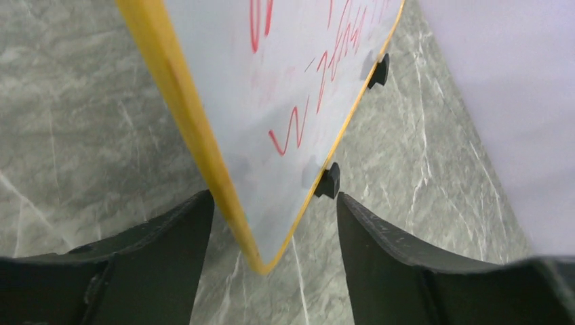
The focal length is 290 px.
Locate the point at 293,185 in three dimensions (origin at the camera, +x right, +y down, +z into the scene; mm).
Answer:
(4, 12, 166)

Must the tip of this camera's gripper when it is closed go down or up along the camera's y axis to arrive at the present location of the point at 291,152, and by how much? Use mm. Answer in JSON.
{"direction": "up", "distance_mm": 23}

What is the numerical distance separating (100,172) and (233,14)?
0.13 metres

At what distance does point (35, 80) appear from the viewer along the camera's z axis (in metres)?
0.15

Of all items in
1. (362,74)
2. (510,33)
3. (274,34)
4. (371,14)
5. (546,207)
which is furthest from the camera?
(546,207)

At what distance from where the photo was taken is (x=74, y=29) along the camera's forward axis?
0.17 meters

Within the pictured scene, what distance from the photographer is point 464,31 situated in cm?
46.0

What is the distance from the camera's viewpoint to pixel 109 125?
0.553ft

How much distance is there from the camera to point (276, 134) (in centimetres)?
11.9

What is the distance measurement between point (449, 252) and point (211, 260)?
0.467ft

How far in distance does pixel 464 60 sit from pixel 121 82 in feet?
1.66

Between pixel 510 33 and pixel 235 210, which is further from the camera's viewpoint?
pixel 510 33

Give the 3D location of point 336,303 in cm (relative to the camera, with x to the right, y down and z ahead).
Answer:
(3.9, 11.0, 23.0)

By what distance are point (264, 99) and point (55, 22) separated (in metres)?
0.15

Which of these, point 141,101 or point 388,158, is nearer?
point 141,101

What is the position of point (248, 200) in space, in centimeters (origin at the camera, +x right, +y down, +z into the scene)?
(-1.5, 1.4, 11.6)

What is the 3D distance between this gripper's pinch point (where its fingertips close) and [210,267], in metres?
0.07

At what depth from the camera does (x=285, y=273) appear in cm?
21.0

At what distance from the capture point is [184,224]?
0.10m

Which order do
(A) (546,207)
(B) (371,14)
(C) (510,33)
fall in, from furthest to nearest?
(A) (546,207) → (C) (510,33) → (B) (371,14)

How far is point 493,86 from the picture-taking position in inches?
18.05

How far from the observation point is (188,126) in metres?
0.07

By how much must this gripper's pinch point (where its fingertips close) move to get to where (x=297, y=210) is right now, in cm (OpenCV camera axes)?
(1.3, 1.3, 4.2)

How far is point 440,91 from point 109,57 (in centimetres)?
41.2

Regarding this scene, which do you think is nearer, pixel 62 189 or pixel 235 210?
pixel 235 210

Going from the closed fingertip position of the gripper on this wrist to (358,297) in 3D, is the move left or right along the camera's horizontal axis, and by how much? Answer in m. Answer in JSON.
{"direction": "right", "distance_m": 0.031}

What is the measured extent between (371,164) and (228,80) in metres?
0.24
